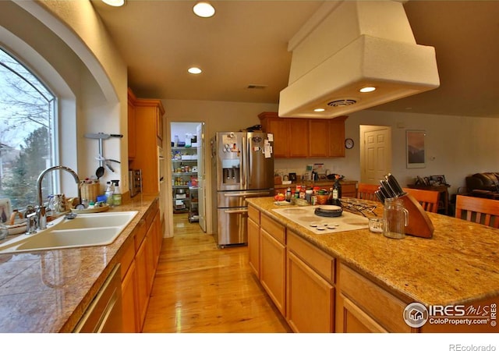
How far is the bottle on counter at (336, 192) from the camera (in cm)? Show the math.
Edge pixels: (337, 174), (336, 205)
Real span ≈ 26.5 cm
Span in the image = √((337 - 336)² + (205 - 174)²) = 31 px
Focal length ≈ 230 px
Depth = focal length × real span / span in the image = 230 × 26.5 / 31 = 196.6 cm
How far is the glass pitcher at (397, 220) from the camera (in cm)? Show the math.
Edge pixels: (396, 197), (394, 238)
Real span ≈ 21.6 cm
Span in the image = √((396 - 394)² + (238 - 197)²) = 41 px
Depth = focal length × real span / span in the image = 230 × 21.6 / 41 = 121.2 cm
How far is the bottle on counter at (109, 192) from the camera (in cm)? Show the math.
Edge pixels: (111, 181), (109, 205)
Real span ≈ 23.3 cm
Span in the image = √((111 - 109)² + (205 - 181)²) = 24 px
Depth = focal length × real span / span in the image = 230 × 23.3 / 24 = 223.3 cm
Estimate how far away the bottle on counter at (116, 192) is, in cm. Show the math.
Edge pixels: (115, 180), (117, 205)
Real span ≈ 25.6 cm
Span in the image = √((117 - 115)² + (205 - 180)²) = 25 px
Depth = focal length × real span / span in the image = 230 × 25.6 / 25 = 235.5 cm
